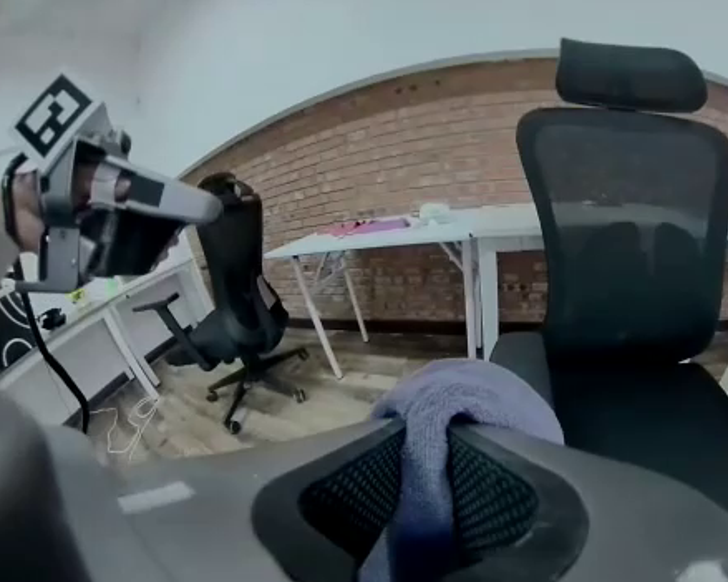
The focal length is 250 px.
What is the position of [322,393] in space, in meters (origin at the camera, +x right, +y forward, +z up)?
(-0.228, 1.264, -0.526)

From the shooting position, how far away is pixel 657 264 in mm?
274

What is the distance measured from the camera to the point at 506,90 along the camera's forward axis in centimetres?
80.0

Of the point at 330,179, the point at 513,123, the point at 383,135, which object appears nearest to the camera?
the point at 513,123

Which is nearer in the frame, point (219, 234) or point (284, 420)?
point (219, 234)

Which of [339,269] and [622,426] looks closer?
[622,426]

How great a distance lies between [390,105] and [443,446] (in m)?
1.372

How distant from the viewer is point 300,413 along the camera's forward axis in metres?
1.175

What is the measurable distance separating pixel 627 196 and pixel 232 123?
1912 millimetres

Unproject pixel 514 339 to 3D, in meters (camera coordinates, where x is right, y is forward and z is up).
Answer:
(0.229, 0.333, -0.075)

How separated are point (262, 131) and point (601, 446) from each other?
79.63 inches

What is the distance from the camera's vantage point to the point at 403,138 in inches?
43.51

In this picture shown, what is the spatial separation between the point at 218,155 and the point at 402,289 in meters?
1.667

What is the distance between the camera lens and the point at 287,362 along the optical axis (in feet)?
5.300

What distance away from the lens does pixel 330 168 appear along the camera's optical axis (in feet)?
4.417

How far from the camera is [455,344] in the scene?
1.332 metres

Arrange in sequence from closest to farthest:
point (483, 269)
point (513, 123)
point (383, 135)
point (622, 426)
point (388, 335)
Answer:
point (622, 426)
point (483, 269)
point (513, 123)
point (383, 135)
point (388, 335)

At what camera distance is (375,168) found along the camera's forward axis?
48.53 inches

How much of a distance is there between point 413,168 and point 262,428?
145.8cm

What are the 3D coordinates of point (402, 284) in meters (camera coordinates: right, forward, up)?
(0.218, 1.444, 0.039)

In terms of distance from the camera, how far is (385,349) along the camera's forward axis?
4.828 feet

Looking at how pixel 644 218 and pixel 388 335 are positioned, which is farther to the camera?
pixel 388 335

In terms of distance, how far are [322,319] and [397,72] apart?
1561 mm
